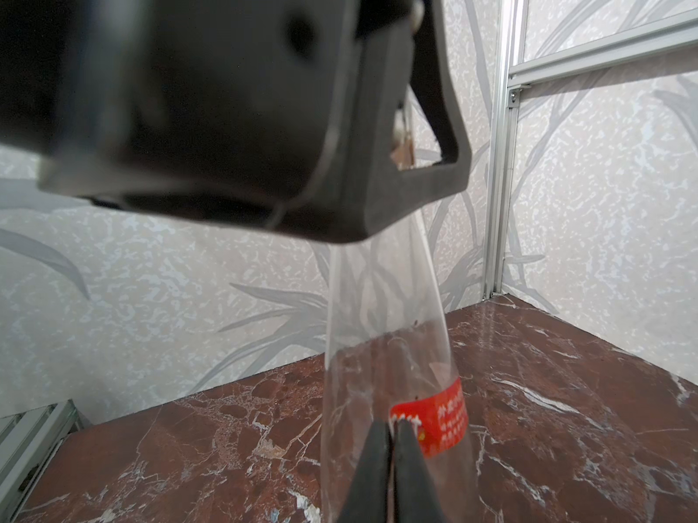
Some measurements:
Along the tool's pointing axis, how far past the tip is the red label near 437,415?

roughly 1.4 cm

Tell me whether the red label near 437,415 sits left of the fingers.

no

